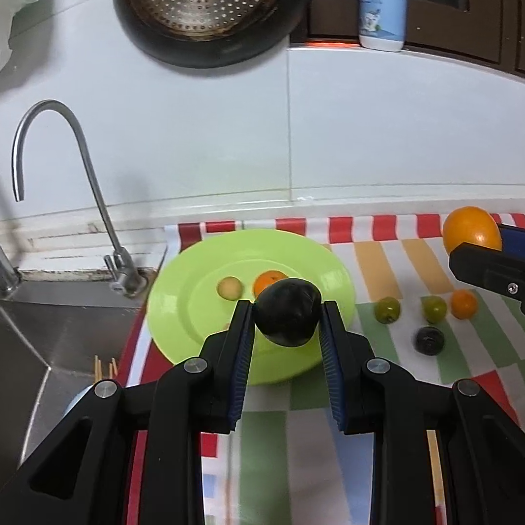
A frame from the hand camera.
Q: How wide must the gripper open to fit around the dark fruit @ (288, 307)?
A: Approx. 26 millimeters.
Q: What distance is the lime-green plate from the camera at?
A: Approx. 301 millimeters.
